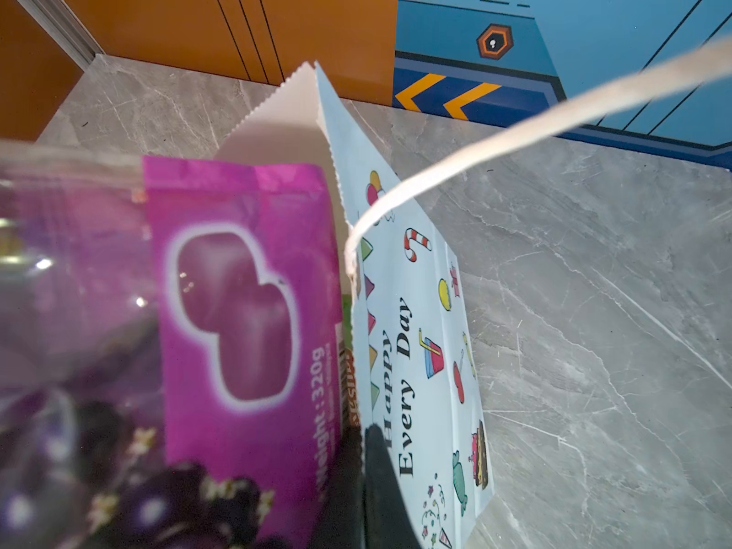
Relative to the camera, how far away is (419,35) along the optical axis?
42.3 cm

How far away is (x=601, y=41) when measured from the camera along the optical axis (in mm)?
375

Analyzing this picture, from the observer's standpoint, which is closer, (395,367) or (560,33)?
(395,367)

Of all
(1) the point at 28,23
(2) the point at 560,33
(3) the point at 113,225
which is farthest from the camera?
(1) the point at 28,23

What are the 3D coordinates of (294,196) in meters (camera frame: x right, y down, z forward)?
(-0.018, -0.018, 0.075)

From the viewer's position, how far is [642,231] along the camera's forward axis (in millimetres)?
435

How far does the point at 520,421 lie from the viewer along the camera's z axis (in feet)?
1.207

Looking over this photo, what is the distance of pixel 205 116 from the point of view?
524 mm

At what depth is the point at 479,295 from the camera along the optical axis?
41.5 centimetres

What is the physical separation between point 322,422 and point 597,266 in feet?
1.561

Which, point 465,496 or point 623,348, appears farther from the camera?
point 623,348

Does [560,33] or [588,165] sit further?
[588,165]

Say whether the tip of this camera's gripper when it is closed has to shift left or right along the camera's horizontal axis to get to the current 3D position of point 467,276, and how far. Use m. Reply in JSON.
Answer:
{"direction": "right", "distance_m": 0.140}

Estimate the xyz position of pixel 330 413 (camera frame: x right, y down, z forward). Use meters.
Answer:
(-0.009, 0.033, 0.079)

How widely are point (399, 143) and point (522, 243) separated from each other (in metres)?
0.235

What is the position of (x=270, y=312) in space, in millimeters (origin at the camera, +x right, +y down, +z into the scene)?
(-21, 8, 68)

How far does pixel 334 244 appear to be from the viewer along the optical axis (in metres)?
0.083

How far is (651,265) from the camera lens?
42.0 centimetres

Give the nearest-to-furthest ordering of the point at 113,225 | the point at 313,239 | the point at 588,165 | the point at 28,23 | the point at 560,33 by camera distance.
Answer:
the point at 113,225
the point at 313,239
the point at 560,33
the point at 588,165
the point at 28,23

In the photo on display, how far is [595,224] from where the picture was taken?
1.445 feet

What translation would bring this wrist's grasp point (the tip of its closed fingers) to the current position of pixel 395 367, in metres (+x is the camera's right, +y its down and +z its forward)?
(0.014, -0.014, 0.026)

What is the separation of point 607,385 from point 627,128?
36.0 cm

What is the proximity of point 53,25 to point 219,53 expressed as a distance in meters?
0.302

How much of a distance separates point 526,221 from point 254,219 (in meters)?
0.460

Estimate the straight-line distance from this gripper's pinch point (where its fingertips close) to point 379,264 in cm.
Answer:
5.7

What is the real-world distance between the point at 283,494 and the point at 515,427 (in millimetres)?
371

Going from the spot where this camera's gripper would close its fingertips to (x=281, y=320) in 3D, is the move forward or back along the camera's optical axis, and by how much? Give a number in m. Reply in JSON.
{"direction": "back", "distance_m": 0.026}
